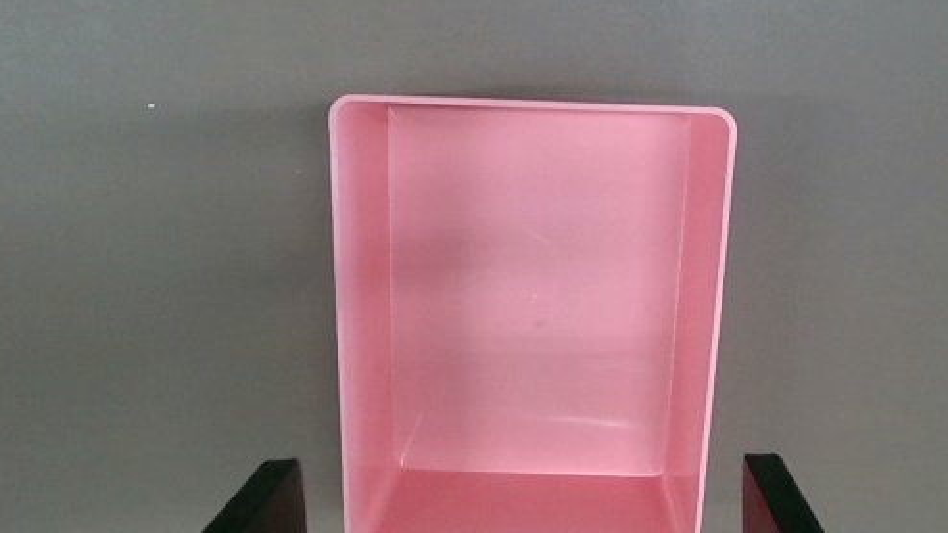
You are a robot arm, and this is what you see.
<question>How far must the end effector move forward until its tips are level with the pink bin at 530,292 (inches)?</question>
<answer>15.7 in</answer>
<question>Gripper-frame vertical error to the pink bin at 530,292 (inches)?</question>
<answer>down 2.3 in</answer>
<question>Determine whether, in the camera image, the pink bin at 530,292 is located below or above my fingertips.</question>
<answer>above</answer>
